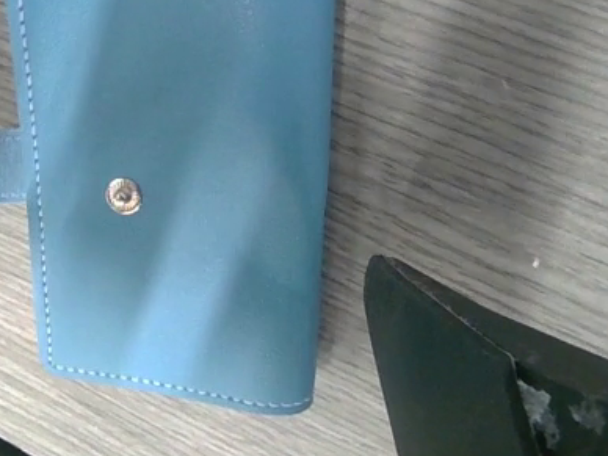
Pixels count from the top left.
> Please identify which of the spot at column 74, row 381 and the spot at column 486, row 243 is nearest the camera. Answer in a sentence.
Of the two, the spot at column 74, row 381 and the spot at column 486, row 243, the one nearest the camera is the spot at column 486, row 243.
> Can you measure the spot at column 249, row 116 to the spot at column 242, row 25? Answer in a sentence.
The spot at column 249, row 116 and the spot at column 242, row 25 sit about 1.9 centimetres from each other.
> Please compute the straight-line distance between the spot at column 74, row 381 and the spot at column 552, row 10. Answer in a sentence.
The spot at column 74, row 381 and the spot at column 552, row 10 are 16.4 centimetres apart.
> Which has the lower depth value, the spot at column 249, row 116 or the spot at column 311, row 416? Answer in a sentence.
Between the spot at column 249, row 116 and the spot at column 311, row 416, the one more in the foreground is the spot at column 249, row 116.
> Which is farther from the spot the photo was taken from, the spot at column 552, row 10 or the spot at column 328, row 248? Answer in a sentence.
From the camera's viewpoint, the farther of the spot at column 552, row 10 and the spot at column 328, row 248 is the spot at column 328, row 248.
